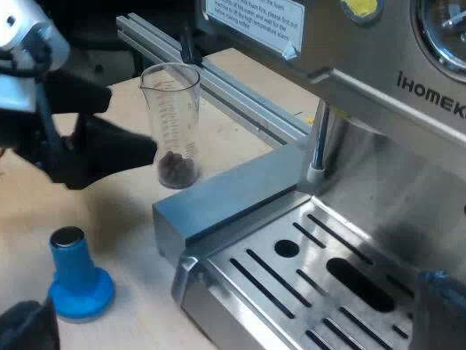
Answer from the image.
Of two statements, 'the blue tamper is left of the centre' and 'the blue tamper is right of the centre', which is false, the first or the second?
the second
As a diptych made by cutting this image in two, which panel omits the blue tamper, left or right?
right
